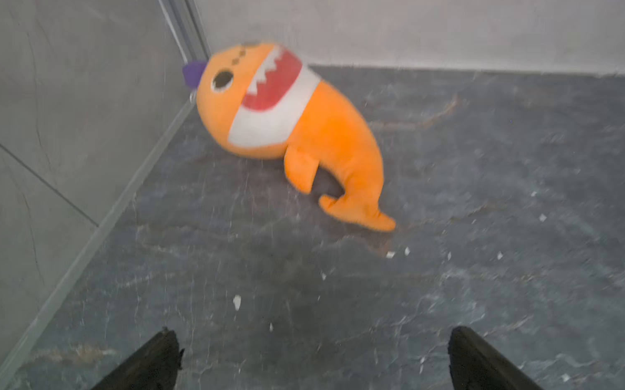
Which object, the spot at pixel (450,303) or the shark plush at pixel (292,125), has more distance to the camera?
shark plush at pixel (292,125)
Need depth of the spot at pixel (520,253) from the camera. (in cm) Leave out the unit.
22.5
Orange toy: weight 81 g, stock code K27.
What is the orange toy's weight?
81 g
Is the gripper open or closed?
Open
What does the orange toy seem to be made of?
Soft plush fabric
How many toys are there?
One
